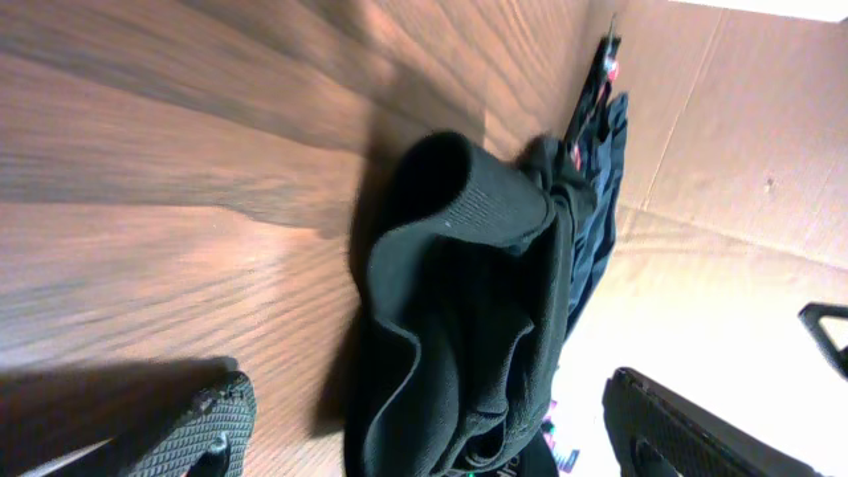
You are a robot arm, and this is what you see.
Q: Distance from the end of the fingers to the dark cloth at pixel x=467, y=293, please. Answer in inches. Roughly is fine.
A: 3 inches
